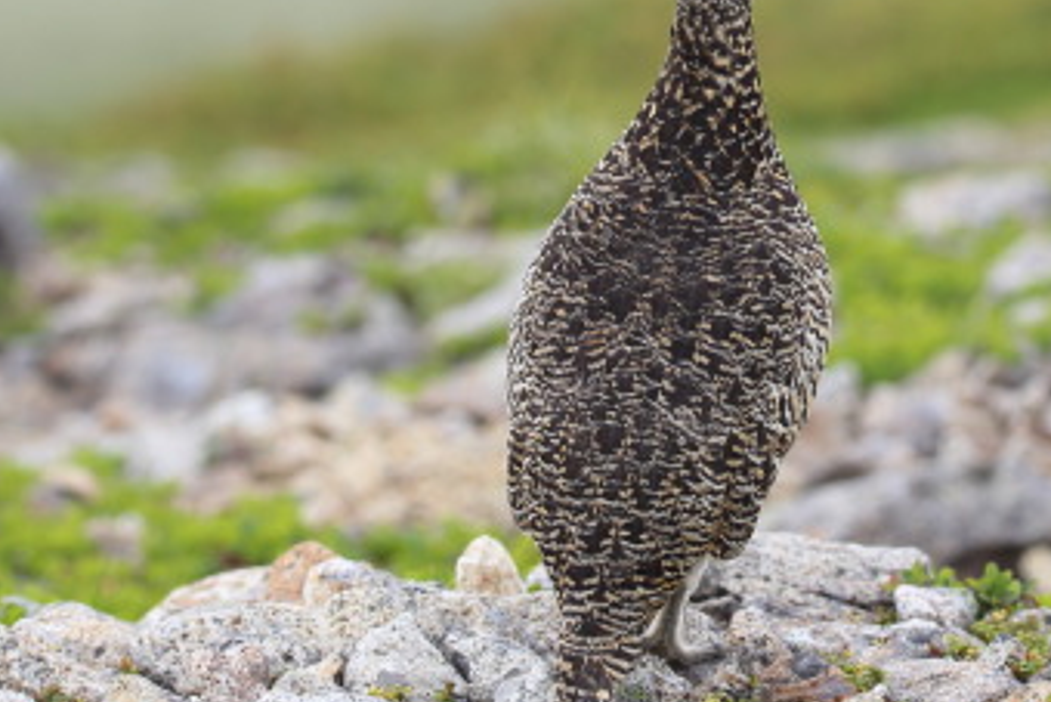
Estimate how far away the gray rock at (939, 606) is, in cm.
871.9
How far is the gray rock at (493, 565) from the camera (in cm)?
906.2
